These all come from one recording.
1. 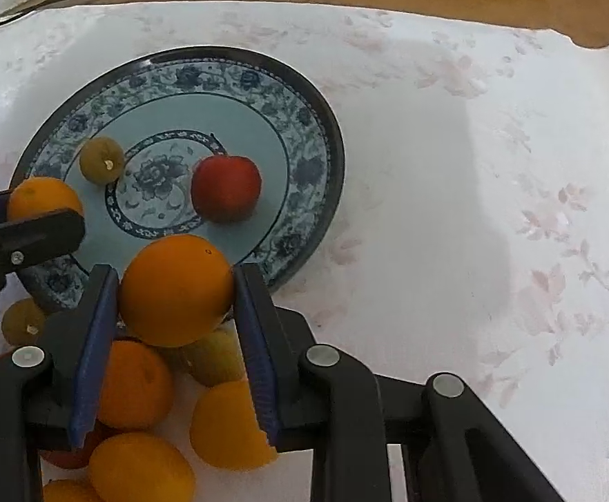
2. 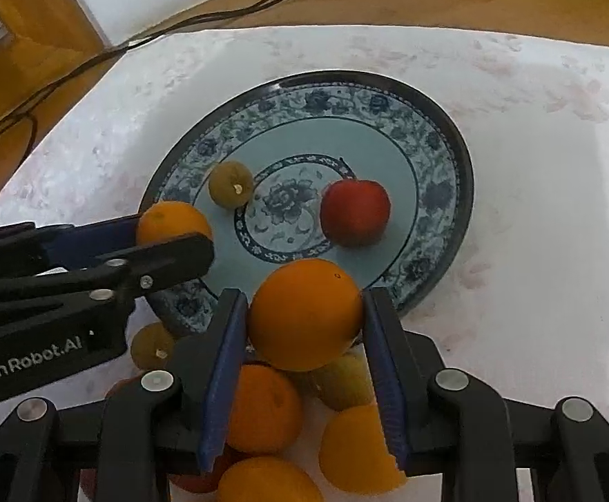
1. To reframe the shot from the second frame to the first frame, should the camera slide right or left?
Right.
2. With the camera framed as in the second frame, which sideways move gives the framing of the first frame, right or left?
Right.
